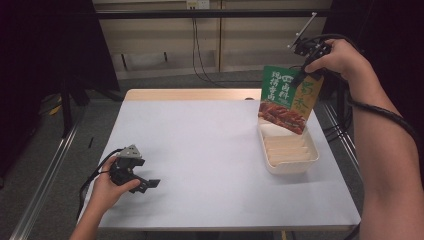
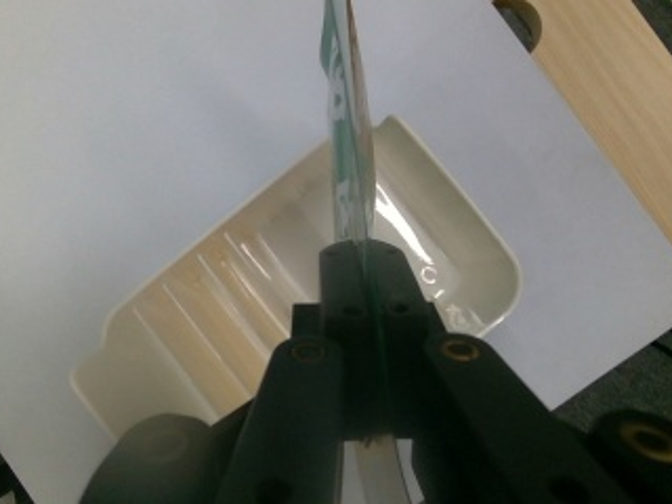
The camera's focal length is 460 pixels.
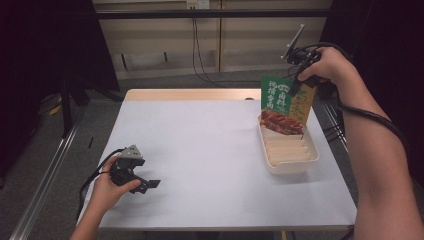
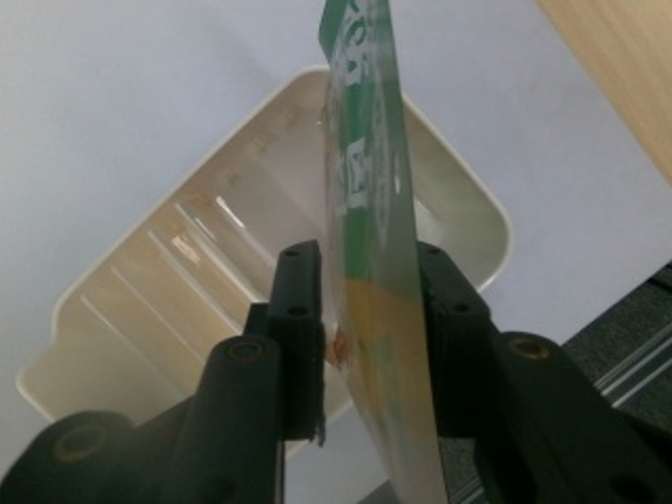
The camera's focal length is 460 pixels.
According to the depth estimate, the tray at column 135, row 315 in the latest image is 0.28 m from the camera.
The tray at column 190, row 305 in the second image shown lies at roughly 0.32 m from the camera.
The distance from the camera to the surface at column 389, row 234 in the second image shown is 0.33 m.
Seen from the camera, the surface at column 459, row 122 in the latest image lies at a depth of 0.31 m.
